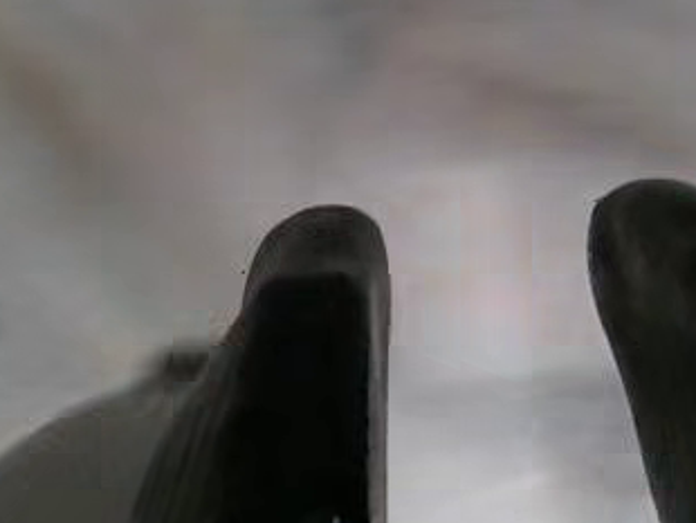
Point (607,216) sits 9.6 cm from the camera.
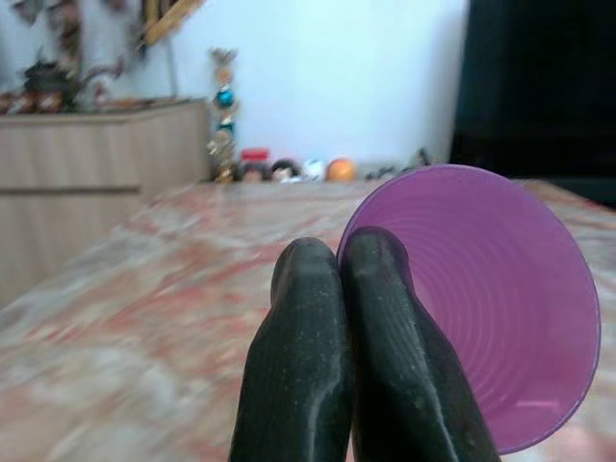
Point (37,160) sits 89.8 cm from the camera.
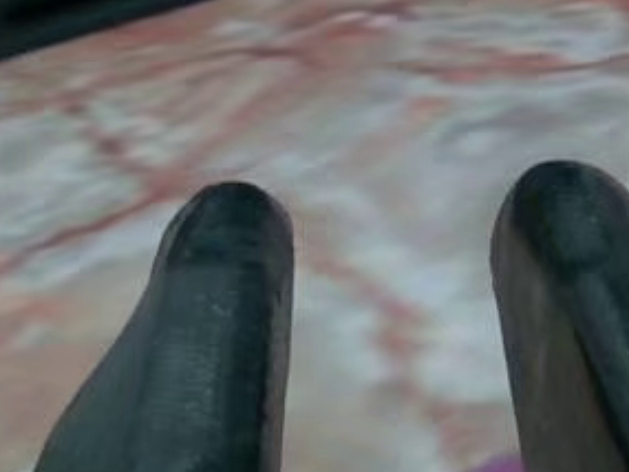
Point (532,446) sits 9.3 cm from the camera.
